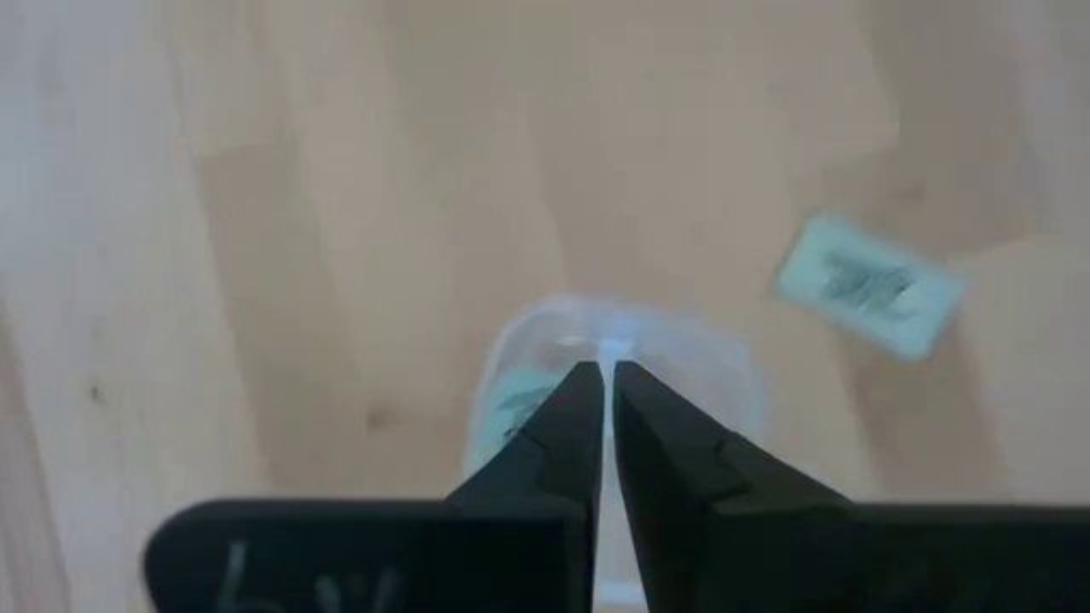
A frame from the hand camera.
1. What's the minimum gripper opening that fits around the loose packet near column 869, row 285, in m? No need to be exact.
0.04 metres
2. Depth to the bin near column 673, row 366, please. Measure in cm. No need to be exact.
22 centimetres
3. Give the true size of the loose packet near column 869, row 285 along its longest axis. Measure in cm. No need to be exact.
7 centimetres
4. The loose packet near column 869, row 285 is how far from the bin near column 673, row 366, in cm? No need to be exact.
9 centimetres
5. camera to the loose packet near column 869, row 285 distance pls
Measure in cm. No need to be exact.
22 centimetres
